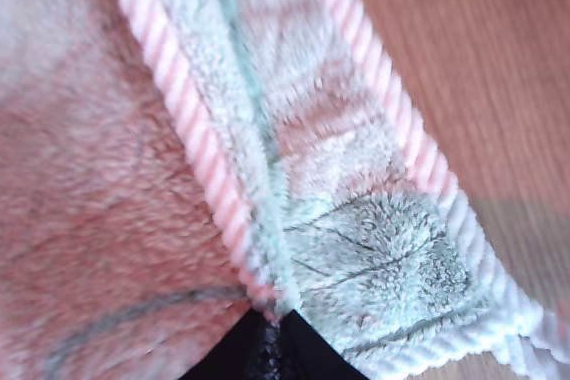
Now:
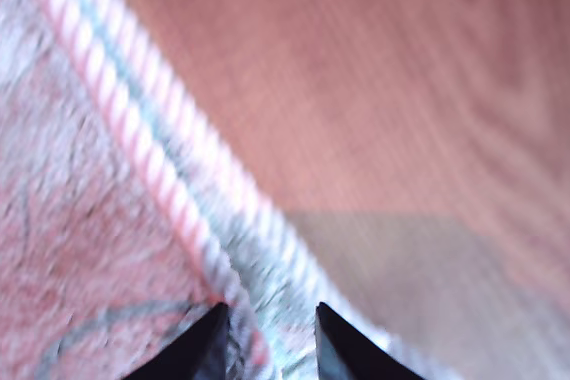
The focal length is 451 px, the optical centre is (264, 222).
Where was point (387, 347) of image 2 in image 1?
[540, 319]
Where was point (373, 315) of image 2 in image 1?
[531, 282]
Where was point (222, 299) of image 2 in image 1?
on the gripper
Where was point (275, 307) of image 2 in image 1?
[423, 256]
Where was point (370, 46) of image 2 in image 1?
out of view
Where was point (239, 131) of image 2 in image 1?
[416, 58]
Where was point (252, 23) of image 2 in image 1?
out of view
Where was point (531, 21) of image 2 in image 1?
out of view
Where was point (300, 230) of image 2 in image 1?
[465, 177]
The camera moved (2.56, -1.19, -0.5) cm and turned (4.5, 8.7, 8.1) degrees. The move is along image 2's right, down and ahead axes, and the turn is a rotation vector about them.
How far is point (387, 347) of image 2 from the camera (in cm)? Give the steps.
Match in image 1: (540, 319)
Lens distortion: small
Corrected for the turn = (540, 319) rotated by (-4.5, -8.7, -8.1) degrees = (469, 314)
Parallax in x = 469 − 387 = 82 px
Pixels from centre = 469 − 264 = 205 px
Depth = (focal length × move right − pixels from centre × move ahead) / parallax = (451 × 2.56 − 205 × (-0.5)) / 82 = (1154.56 − (-102.5)) / 82 = 1257.06 / 82 = 15.3 cm
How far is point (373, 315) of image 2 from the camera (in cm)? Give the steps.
Match in image 1: (531, 282)
Lens distortion: small
Corrected for the turn = (531, 282) rotated by (-4.5, -8.7, -8.1) degrees = (455, 281)
Parallax in x = 455 − 373 = 82 px
Pixels from centre = 455 − 264 = 191 px
Depth = (focal length × move right − pixels from centre × move ahead) / parallax = (451 × 2.56 − 191 × (-0.5)) / 82 = (1154.56 − (-95.5)) / 82 = 1250.06 / 82 = 15.2 cm
